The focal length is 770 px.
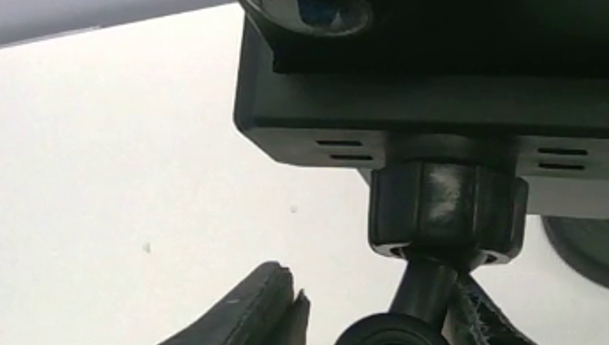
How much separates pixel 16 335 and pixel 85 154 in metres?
0.14

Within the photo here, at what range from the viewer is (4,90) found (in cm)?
60.5

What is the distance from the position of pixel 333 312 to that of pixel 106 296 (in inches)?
14.46

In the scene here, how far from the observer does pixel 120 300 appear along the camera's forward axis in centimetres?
45.3

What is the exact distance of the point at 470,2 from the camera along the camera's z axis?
0.10 metres

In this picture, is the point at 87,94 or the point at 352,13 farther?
the point at 87,94

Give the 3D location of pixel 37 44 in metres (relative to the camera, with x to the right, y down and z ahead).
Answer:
(-0.210, -0.101, 0.640)

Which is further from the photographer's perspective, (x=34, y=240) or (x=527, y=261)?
(x=34, y=240)

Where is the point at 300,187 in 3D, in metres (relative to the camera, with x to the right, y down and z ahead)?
(-0.001, 0.010, 0.493)

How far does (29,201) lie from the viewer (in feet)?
1.71

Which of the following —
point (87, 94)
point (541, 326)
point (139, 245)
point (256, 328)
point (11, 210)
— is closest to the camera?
point (256, 328)

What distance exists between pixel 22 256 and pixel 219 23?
0.801ft

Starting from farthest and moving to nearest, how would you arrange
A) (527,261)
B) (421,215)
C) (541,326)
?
(527,261) → (541,326) → (421,215)

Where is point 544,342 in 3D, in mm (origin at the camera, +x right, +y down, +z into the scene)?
(127, 90, 389)

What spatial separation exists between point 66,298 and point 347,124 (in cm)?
38.0

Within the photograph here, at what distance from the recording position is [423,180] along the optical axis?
0.401ft

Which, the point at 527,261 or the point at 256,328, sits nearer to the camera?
the point at 256,328

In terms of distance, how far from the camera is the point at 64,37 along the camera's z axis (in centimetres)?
64.3

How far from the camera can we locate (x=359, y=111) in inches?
4.66

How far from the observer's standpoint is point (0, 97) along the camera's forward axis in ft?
1.97

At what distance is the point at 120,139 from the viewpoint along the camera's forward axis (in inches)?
21.59

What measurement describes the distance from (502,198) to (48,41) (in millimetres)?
581
